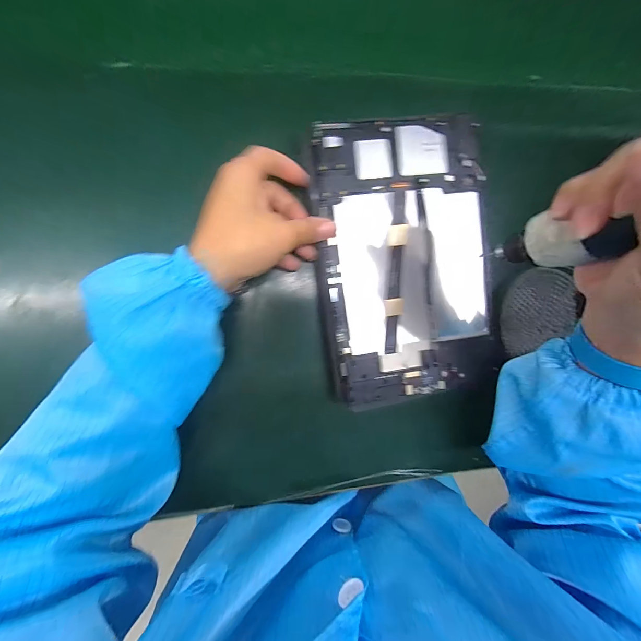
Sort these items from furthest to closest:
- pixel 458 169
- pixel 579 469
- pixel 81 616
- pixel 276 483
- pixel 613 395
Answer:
pixel 276 483 → pixel 458 169 → pixel 579 469 → pixel 613 395 → pixel 81 616

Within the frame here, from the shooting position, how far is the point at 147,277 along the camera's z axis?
0.196 metres

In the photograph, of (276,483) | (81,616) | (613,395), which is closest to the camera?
(81,616)

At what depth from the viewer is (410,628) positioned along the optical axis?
0.183m

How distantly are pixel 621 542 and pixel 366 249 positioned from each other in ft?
0.921

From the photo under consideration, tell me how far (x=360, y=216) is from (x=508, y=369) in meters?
0.180

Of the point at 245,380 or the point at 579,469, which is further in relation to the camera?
the point at 245,380

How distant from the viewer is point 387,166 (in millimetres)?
264

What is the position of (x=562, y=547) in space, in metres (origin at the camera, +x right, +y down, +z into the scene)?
(0.178, 0.168, 0.227)

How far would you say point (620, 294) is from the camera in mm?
148

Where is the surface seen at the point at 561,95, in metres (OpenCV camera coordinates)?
(0.248, -0.231, 0.316)

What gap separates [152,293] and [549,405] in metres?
0.274

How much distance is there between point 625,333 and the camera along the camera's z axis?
6.52 inches

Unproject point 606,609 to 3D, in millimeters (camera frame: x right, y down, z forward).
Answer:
(177, 179, 190)

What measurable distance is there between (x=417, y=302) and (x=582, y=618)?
231 mm

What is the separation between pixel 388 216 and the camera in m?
0.268

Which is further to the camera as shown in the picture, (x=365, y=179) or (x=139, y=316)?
(x=365, y=179)

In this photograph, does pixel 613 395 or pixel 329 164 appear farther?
pixel 329 164

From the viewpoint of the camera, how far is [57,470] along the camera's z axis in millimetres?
184

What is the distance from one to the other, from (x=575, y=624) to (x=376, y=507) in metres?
0.165

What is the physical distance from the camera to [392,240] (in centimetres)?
26.9

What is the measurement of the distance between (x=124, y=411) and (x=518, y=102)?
476 millimetres

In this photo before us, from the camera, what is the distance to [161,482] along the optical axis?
0.803ft
